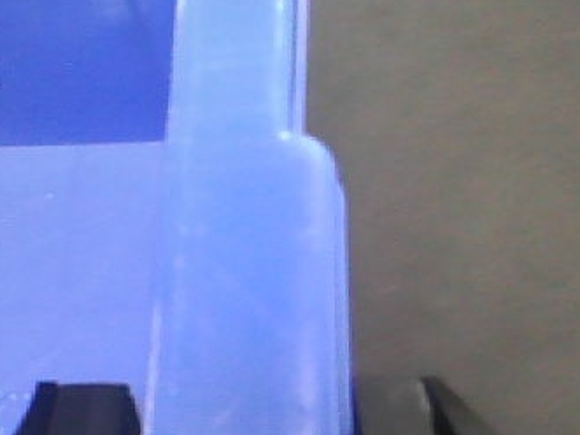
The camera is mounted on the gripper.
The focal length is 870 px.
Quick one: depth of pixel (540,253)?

20.2 in

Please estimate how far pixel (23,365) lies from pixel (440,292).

10.9 in

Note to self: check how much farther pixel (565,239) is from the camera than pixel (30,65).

9.8 in

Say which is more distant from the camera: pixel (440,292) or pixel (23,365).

pixel (440,292)

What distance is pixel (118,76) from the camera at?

10.9 in

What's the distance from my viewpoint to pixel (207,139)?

4.3 in

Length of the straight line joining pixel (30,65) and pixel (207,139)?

7.1 in

